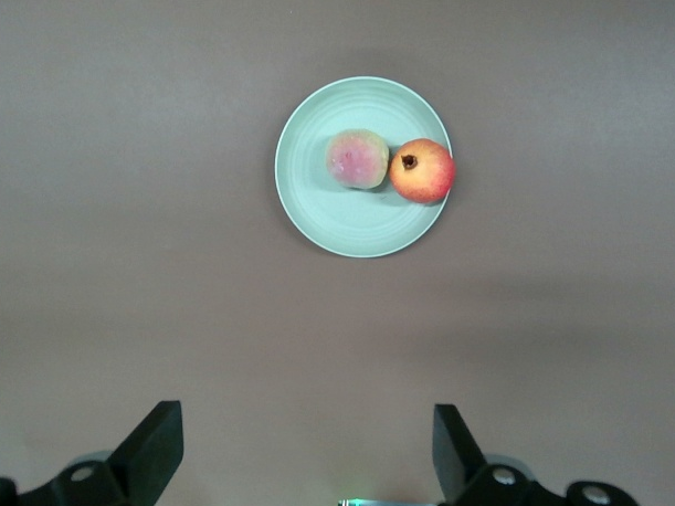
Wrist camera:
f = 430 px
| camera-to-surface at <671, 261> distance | 57 cm |
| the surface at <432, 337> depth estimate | 61 cm |
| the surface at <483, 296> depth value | 59 cm |
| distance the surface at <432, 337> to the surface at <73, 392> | 55 cm |
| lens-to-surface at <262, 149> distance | 57 cm |
